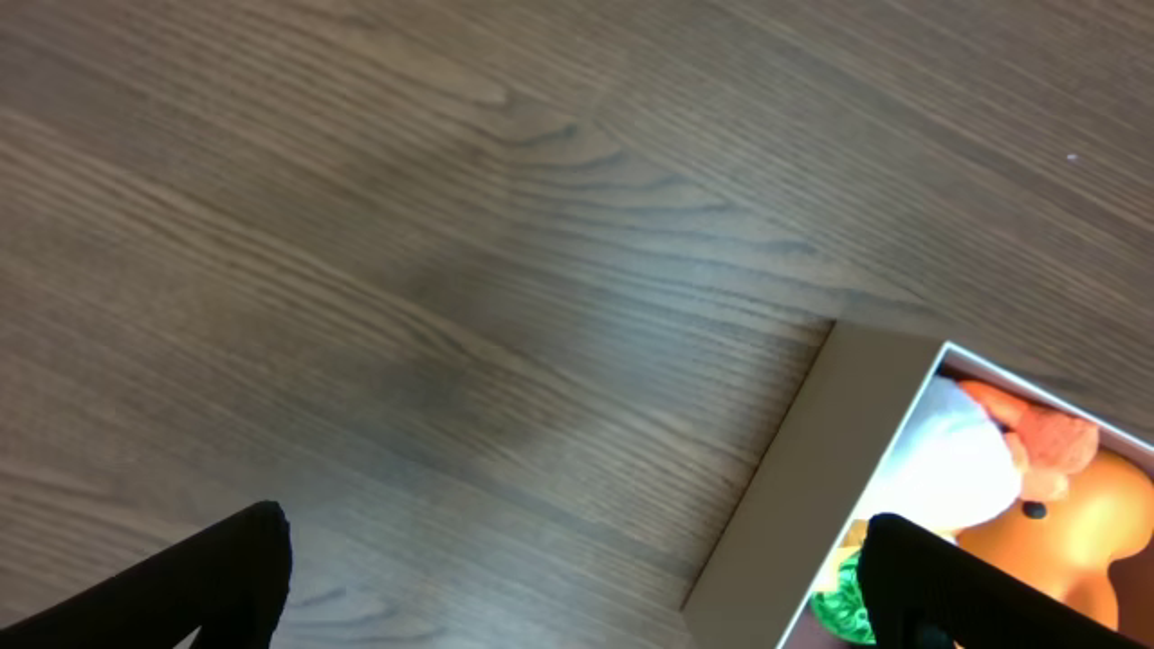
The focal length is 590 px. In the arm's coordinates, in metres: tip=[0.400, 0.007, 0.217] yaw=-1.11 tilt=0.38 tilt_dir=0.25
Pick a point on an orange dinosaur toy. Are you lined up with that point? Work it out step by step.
Orange dinosaur toy: pixel (1052, 438)
Where the gripper would land: (543, 356)
Gap right in the image ≈ 0.220 m
Gap up in the image ≈ -0.027 m
Image right, in the arm's axes = (cos(yaw), sin(yaw)) = (cos(-1.11), sin(-1.11)) = (0.445, -0.896)
Image up, in the arm's axes = (-sin(yaw), cos(yaw)) = (0.896, 0.445)
Move = gap right × image right + gap up × image up = 0.220 × (0.445, -0.896) + (-0.027) × (0.896, 0.445) = (0.074, -0.209) m
New position = tip + move = (0.400, 0.007) + (0.074, -0.209) = (0.474, -0.202) m
Length of the move = √(0.074² + (-0.209)²) = 0.222 m
Lined up (within 0.02 m)? 0.222 ≥ 0.02, so no
